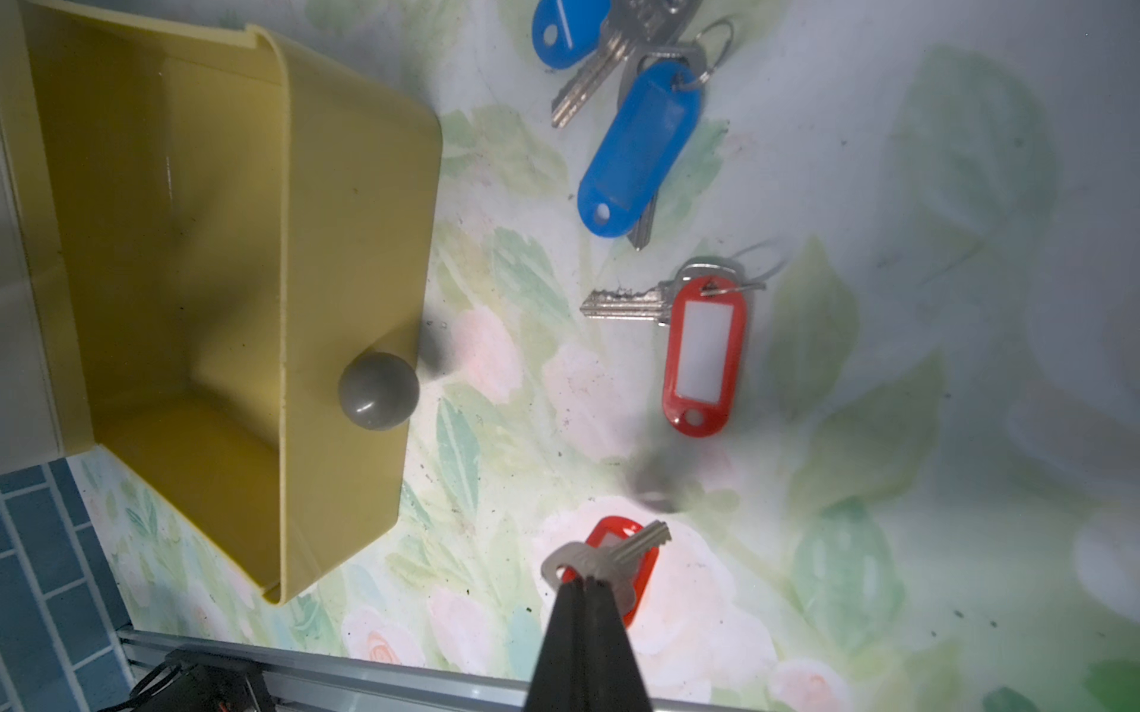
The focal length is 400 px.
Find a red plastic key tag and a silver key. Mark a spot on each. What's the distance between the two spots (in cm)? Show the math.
Red plastic key tag: pixel (706, 320), depth ≈ 12.4 cm
Silver key: pixel (659, 31), depth ≈ 11.5 cm
Gap across the image ≈ 7.8 cm
Depth gap = 12.4 - 11.5 = 0.9 cm
Straight-line distance = sqrt(gap across the image^2 + depth gap^2) = sqrt(7.8^2 + 0.9^2) = 7.9 cm
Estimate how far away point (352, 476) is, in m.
0.176
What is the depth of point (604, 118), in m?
0.128
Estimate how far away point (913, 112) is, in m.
0.096
